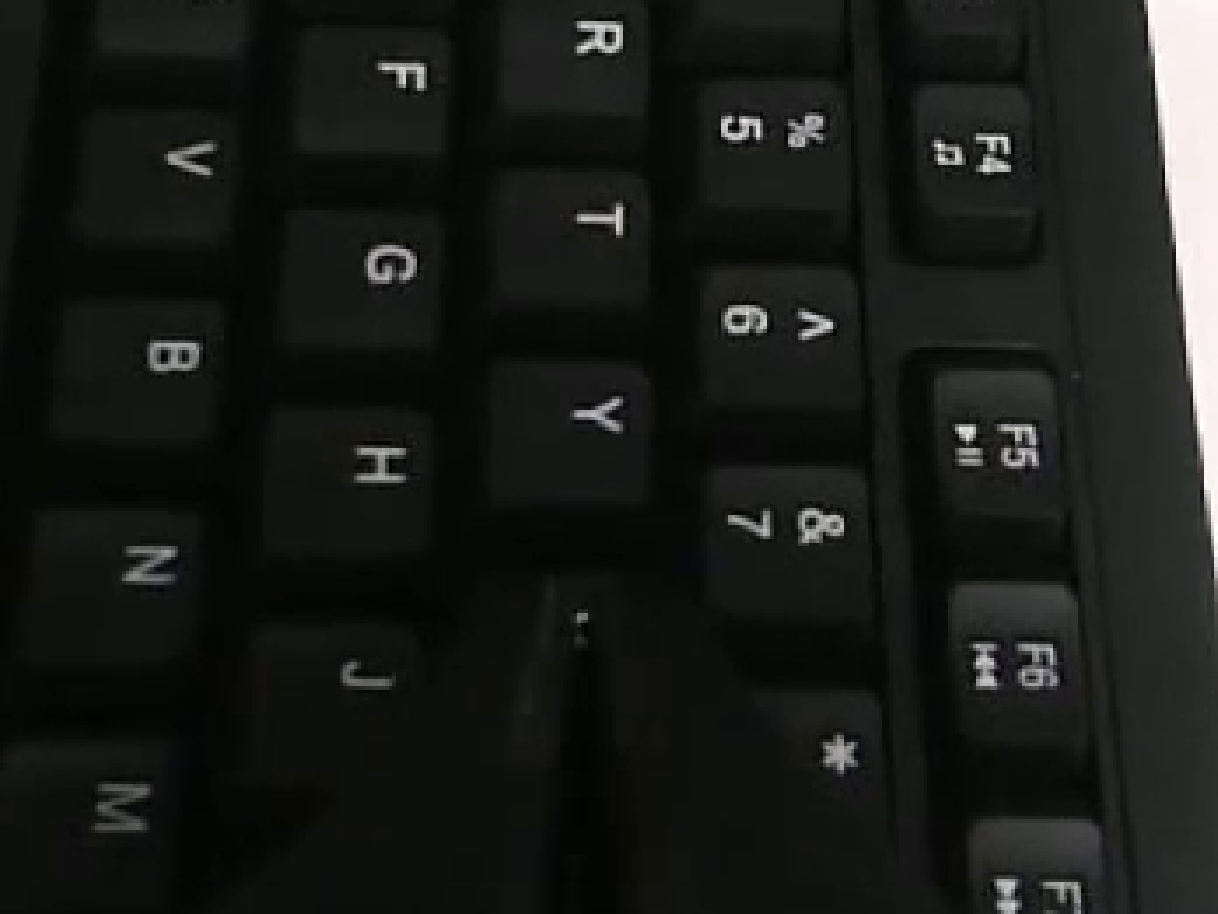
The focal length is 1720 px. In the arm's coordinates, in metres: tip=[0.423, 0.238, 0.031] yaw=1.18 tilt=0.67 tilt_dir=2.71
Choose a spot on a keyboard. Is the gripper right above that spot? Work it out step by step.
Keyboard: pixel (393, 71)
Spot straight below the gripper: (561, 802)
Error right in the image ~ -0.017 m
Error up in the image ~ 0.067 m
Image right, in the arm's axes = (cos(yaw), sin(yaw)) = (cos(1.18), sin(1.18)) = (0.381, 0.925)
Image up, in the arm's axes = (-sin(yaw), cos(yaw)) = (-0.925, 0.381)
Move = error right * image right + error up * image up = -0.017 * (0.381, 0.925) + 0.067 * (-0.925, 0.381) = (-0.068, 0.010) m
Target = tip + move = (0.423, 0.238) + (-0.068, 0.010) = (0.355, 0.248) m
Length of the move = sqrt((-0.068)**2 + 0.010**2) = 0.069 m
Lined up (within 0.02 m)? 0.069 >= 0.02, so no
